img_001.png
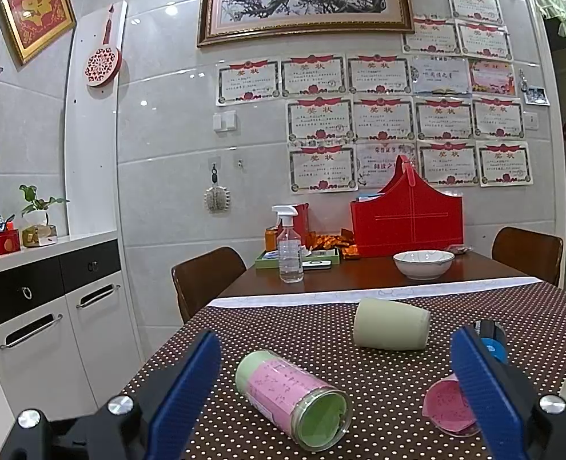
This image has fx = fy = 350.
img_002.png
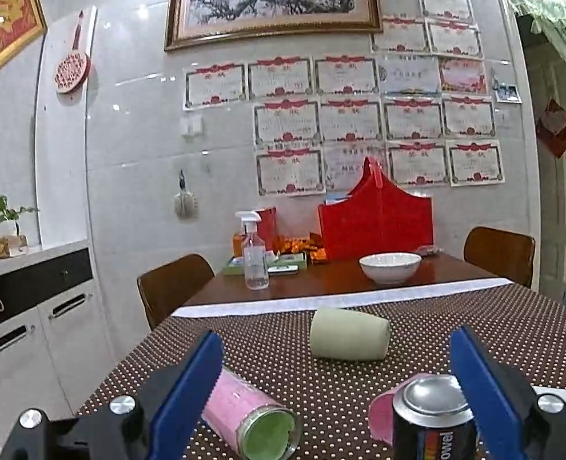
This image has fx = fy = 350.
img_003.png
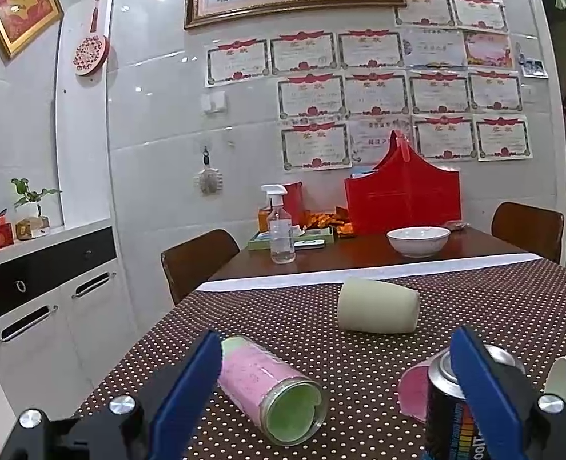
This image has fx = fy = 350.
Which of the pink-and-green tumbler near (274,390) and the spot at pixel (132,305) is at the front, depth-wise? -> The pink-and-green tumbler near (274,390)
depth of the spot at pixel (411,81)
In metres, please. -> 1.31 m
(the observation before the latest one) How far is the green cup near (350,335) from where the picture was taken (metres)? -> 0.47 m
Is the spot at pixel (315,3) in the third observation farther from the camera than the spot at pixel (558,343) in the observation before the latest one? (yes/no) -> Yes
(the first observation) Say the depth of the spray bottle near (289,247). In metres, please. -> 1.00 m
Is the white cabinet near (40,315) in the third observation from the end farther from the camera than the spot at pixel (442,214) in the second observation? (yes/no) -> No
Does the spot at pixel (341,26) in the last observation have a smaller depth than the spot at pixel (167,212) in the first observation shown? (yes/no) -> Yes
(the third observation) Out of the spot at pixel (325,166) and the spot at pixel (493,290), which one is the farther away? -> The spot at pixel (325,166)
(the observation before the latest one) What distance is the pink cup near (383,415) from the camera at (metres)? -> 0.31 m
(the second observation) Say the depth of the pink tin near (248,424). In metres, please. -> 0.28 m
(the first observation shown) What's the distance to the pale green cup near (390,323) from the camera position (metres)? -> 0.48 m
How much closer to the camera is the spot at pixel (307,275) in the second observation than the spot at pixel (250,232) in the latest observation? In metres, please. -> 0.41 m
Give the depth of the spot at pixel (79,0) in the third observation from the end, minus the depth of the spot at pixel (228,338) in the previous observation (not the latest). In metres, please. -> 0.84 m
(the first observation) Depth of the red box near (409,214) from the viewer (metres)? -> 1.22 m
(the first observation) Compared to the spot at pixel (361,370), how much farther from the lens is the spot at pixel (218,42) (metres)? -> 0.98 m
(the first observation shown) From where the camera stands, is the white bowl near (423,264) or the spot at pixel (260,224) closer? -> The white bowl near (423,264)
